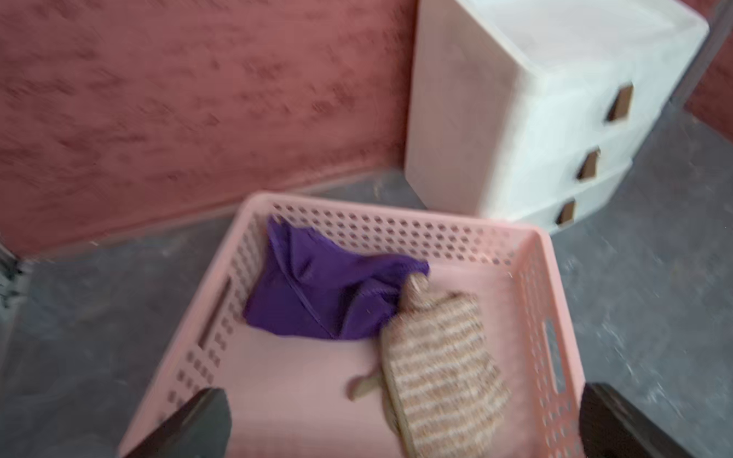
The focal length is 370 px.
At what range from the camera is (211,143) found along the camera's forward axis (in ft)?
1.581

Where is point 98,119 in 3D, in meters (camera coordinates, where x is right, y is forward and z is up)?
(-0.285, 0.420, 0.113)

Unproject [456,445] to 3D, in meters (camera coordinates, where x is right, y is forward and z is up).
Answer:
(0.081, 0.335, -0.177)

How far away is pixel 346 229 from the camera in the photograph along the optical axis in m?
0.443

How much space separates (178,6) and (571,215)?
500 millimetres

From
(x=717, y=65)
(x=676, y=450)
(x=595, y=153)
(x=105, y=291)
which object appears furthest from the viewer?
(x=717, y=65)

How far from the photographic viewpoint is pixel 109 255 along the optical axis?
0.478 meters

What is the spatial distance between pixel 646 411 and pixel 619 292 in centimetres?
12.8

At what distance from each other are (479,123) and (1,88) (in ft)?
1.492

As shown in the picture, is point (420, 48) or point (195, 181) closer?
point (420, 48)

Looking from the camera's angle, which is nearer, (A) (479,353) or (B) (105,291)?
(A) (479,353)

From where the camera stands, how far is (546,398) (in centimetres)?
33.8

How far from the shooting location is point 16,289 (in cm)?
46.5

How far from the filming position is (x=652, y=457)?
0.221 feet

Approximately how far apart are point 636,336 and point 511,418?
181 mm

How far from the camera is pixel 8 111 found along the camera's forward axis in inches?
15.30

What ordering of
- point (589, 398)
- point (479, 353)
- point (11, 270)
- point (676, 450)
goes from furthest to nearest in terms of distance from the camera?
point (11, 270) > point (479, 353) > point (589, 398) > point (676, 450)

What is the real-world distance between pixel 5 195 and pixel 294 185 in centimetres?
31.3

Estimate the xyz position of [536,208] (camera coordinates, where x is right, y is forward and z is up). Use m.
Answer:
(0.206, 0.424, 0.024)

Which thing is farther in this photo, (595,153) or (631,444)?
(595,153)

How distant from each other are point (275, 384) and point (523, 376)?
0.250 metres

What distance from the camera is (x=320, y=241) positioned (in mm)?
437

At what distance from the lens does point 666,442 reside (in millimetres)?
70
